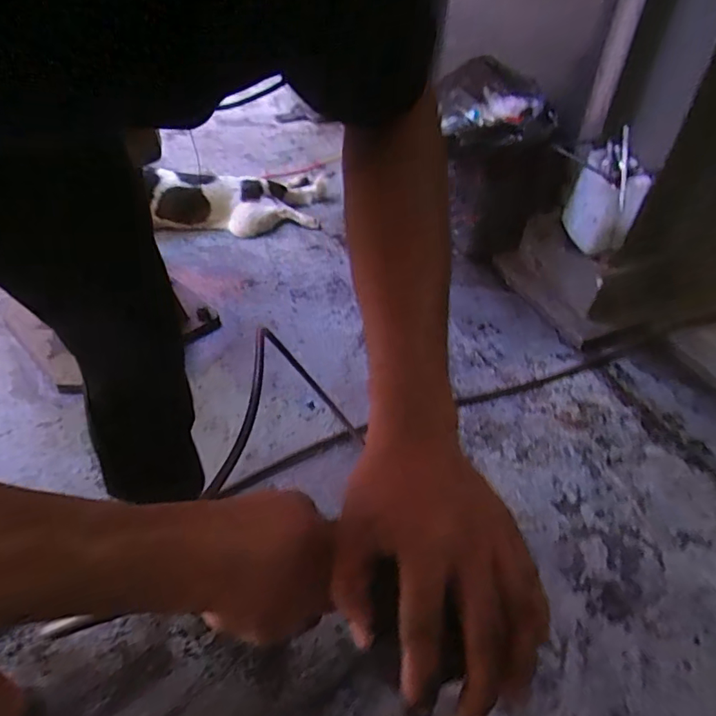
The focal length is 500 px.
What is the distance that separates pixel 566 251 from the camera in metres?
1.21

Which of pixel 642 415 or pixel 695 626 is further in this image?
pixel 642 415

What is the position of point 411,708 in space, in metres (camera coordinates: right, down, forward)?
(0.026, 0.169, 0.240)

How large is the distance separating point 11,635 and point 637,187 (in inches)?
51.90

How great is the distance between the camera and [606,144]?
1.07m

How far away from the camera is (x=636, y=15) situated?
968mm

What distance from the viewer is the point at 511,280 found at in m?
1.32

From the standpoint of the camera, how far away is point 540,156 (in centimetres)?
118.5

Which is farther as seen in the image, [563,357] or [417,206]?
[563,357]

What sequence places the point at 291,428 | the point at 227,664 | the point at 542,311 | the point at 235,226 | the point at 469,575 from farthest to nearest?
the point at 235,226
the point at 542,311
the point at 291,428
the point at 227,664
the point at 469,575

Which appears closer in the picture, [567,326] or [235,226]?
[567,326]

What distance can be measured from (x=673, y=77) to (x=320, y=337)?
85.8 centimetres

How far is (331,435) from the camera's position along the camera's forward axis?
980 mm

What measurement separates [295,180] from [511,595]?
1.66 m

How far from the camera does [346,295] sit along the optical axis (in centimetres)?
127.9

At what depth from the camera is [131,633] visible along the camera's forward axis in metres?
0.72

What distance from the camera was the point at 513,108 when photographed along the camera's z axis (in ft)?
3.91

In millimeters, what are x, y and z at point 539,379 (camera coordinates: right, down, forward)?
(407, 48, 1113)

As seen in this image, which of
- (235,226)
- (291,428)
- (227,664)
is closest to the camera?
(227,664)

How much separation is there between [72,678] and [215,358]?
632 millimetres

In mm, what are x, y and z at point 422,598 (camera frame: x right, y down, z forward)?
(32, 119, 245)

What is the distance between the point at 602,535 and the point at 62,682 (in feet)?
2.82

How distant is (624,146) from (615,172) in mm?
51
